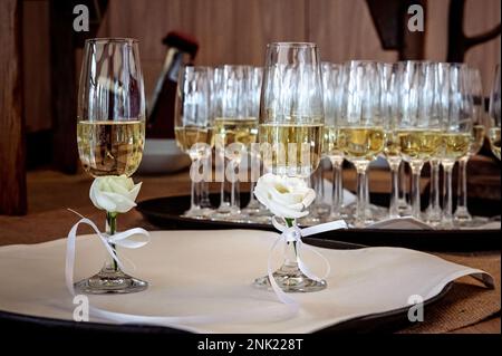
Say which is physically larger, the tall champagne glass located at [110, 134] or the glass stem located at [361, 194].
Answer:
The tall champagne glass.
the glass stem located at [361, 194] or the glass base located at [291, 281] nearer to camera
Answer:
The glass base.
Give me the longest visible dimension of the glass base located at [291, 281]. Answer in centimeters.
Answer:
5.7 cm.
